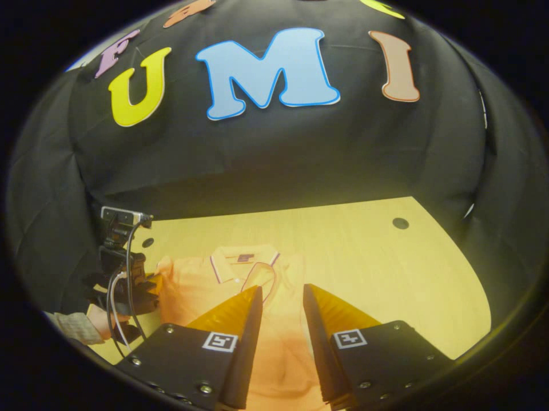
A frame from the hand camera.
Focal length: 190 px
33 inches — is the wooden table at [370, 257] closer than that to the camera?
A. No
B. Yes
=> B.
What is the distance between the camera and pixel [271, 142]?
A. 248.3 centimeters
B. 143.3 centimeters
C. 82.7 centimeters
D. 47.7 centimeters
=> D.
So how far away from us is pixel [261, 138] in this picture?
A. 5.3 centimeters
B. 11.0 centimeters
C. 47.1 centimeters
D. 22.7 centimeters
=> C.
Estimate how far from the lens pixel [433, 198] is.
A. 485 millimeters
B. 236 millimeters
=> A.
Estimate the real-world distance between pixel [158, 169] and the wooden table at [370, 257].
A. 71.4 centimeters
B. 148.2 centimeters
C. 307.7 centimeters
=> A.
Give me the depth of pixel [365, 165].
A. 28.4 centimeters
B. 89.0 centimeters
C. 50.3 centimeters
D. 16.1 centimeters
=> C.
